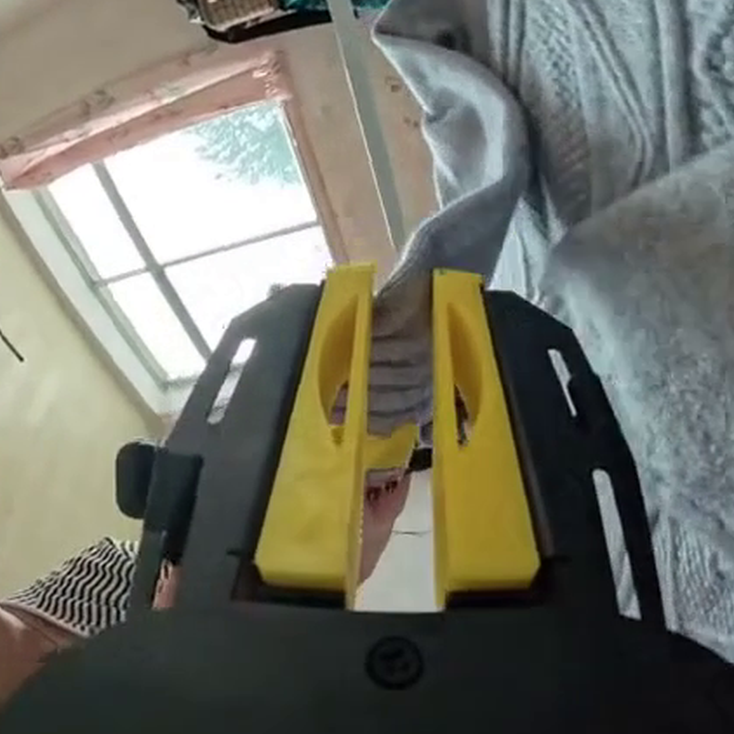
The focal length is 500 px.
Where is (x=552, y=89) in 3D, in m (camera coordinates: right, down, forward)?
(0.098, -0.145, 0.222)

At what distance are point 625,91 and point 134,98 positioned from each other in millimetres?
3432

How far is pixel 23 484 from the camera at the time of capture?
3421 millimetres

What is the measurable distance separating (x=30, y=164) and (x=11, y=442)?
7.006 ft

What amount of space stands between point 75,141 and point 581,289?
3803mm

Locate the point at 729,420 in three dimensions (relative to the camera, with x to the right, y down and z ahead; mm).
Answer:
(132, 24, 153)

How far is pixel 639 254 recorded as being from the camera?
18.7 centimetres

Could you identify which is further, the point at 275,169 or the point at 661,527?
the point at 275,169

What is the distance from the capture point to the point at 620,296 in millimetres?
216

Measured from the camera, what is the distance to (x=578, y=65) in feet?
0.602

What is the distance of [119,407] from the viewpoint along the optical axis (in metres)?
4.697

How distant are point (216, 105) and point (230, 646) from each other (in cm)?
334.2

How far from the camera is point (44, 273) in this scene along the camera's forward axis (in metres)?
3.781

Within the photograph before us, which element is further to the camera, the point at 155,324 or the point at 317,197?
the point at 155,324

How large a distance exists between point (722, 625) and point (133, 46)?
3.472 meters

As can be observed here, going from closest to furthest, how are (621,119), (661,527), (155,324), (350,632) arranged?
(350,632) < (621,119) < (661,527) < (155,324)

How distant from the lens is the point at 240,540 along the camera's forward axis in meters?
0.068

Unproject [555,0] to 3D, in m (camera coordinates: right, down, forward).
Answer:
(0.088, -0.169, 0.178)

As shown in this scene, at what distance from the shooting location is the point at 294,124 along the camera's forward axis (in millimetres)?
2867

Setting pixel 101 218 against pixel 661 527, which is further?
pixel 101 218

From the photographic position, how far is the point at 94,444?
428.6 centimetres

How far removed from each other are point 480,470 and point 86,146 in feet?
12.715

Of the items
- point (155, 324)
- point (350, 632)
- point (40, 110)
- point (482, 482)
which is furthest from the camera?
point (155, 324)
